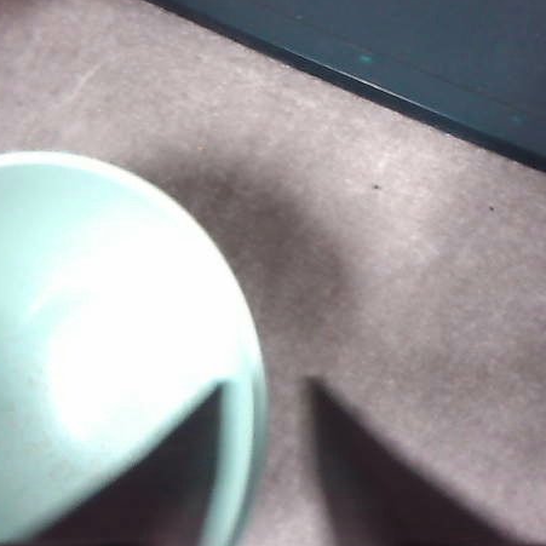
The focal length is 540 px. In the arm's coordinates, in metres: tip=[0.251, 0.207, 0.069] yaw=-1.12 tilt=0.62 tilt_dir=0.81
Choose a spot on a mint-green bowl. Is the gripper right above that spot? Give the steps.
Mint-green bowl: pixel (57, 311)
Where the gripper would land: (272, 395)
Error right in the picture ≈ -0.077 m
Error up in the picture ≈ 0.024 m
Picture right, in the arm's axes = (cos(yaw), sin(yaw)) = (cos(-1.12), sin(-1.12)) = (0.436, -0.900)
Picture up, in the arm's axes = (-sin(yaw), cos(yaw)) = (0.900, 0.436)
Move = error right × picture right + error up × picture up = -0.077 × (0.436, -0.900) + 0.024 × (0.900, 0.436) = (-0.012, 0.080) m
Target = tip + move = (0.251, 0.207) + (-0.012, 0.080) = (0.239, 0.287) m
Distance to move = √((-0.012)² + 0.080²) = 0.081 m
Lined up (within 0.02 m)? 0.081 ≥ 0.02, so no
